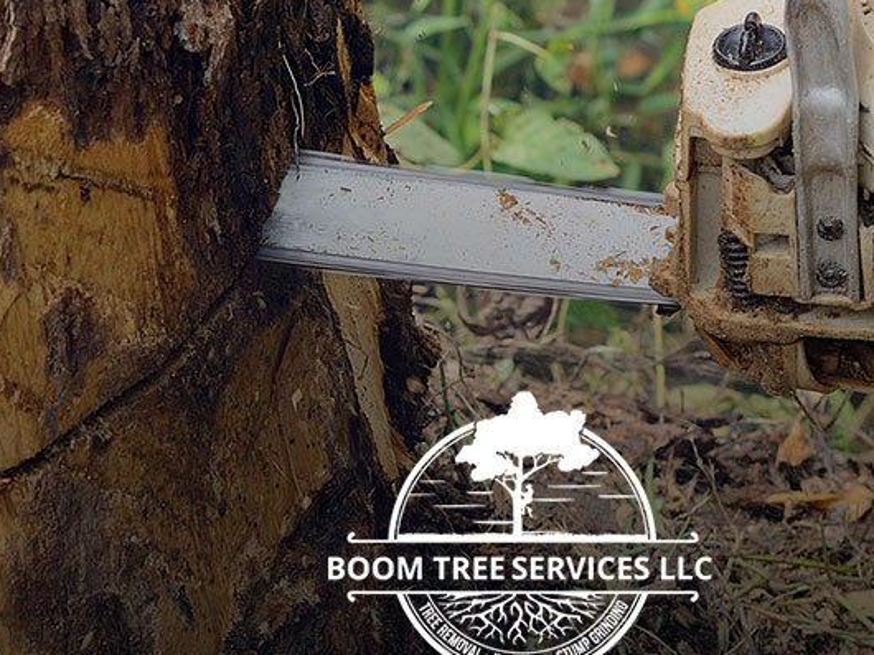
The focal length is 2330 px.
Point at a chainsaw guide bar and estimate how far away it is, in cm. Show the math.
Pixel: (467, 231)
Opposite edges: (272, 213), (665, 251)
Span in pixels = √((665 - 272)² + (251 - 213)²) = 395 px
Real span ≈ 17.0 cm
Distance from the camera = focal length × real span / span in pixels = 2330 × 17.0 / 395 = 100.3 cm
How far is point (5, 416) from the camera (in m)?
0.932
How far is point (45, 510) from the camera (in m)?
0.956
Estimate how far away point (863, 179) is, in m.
0.876
